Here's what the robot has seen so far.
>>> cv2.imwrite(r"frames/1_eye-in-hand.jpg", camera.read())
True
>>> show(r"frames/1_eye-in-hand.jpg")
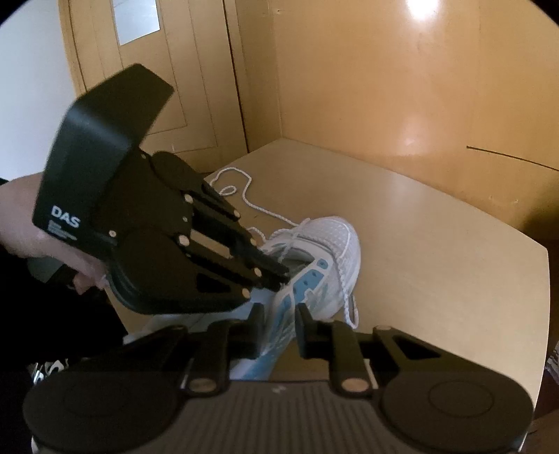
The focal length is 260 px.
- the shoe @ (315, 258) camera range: 225 millimeters
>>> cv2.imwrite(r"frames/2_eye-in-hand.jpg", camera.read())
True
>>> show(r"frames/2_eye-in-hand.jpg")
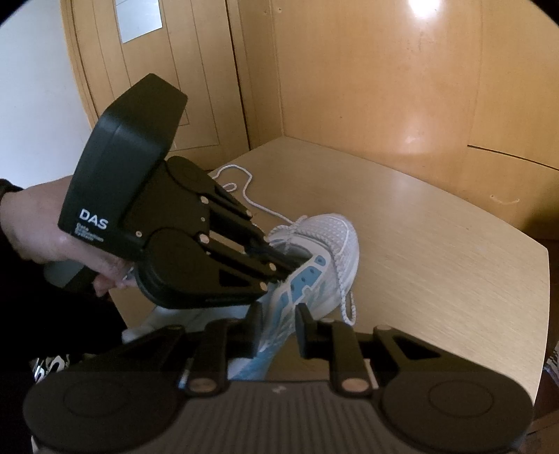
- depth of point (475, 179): 444 millimeters
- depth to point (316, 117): 514 millimeters
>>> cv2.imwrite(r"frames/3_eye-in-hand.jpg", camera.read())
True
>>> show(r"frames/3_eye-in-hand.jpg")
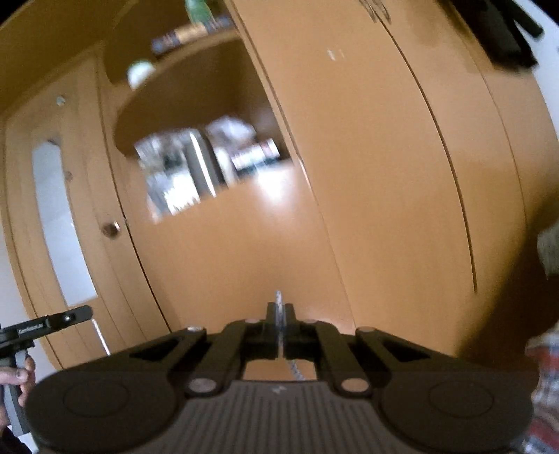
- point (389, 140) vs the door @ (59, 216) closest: point (389, 140)
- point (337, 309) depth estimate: 550 millimeters
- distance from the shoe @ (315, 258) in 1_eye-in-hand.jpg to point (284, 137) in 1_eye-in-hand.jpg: 461 millimeters
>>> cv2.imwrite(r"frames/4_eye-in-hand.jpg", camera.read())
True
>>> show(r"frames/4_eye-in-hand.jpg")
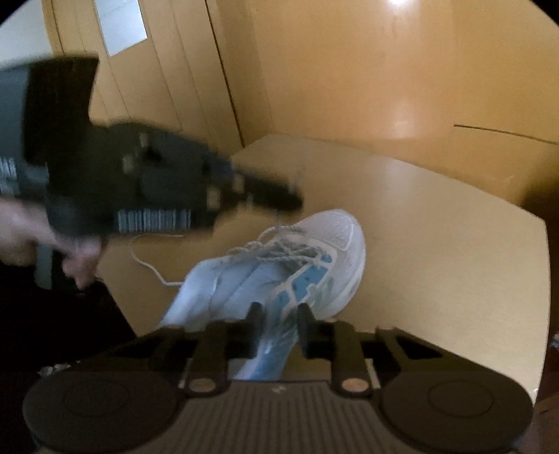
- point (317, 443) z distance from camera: 35 millimeters
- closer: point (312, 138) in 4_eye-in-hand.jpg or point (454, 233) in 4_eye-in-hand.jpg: point (454, 233) in 4_eye-in-hand.jpg
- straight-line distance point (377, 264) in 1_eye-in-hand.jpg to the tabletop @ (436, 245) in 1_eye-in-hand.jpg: 100 millimeters
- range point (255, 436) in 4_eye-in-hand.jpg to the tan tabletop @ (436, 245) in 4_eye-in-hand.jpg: 332 millimeters
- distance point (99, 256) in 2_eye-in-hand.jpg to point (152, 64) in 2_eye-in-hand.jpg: 1047 millimeters
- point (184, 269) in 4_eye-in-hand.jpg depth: 338 millimeters
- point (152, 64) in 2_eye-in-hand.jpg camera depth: 770 millimeters
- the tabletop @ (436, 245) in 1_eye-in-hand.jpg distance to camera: 313 millimeters
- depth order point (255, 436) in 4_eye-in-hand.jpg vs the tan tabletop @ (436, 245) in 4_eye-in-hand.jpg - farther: the tan tabletop @ (436, 245) in 4_eye-in-hand.jpg
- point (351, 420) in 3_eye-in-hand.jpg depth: 40 millimeters
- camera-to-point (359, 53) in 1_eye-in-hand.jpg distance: 363 millimeters
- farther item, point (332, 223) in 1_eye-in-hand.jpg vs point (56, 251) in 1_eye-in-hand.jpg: point (332, 223) in 1_eye-in-hand.jpg
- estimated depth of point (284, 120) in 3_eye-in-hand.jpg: 499 millimeters
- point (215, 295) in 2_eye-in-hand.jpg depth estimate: 130 millimeters
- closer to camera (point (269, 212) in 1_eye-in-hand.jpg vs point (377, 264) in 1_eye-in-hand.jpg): point (377, 264) in 1_eye-in-hand.jpg
